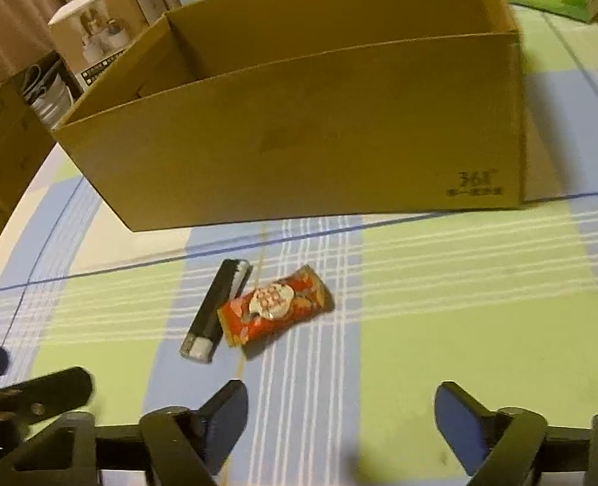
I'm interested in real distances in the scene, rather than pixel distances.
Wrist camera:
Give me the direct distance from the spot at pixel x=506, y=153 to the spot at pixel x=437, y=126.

Just about 4.7 centimeters.

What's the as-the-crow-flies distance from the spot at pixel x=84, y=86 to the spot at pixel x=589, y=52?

Around 65.1 centimeters, point to point.

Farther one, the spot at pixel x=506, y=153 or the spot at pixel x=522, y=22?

That's the spot at pixel x=522, y=22.

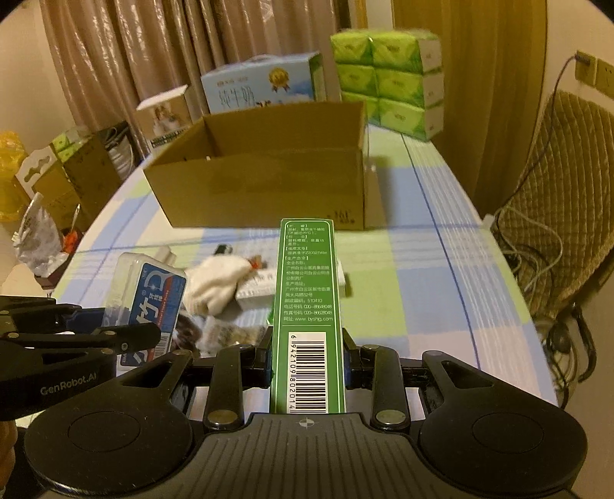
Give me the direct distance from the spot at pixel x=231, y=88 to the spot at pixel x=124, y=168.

Just about 119.8 centimeters.

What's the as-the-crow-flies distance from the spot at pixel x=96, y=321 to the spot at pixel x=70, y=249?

Around 110.3 centimeters, point to point.

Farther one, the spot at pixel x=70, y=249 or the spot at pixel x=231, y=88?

That's the spot at pixel x=70, y=249.

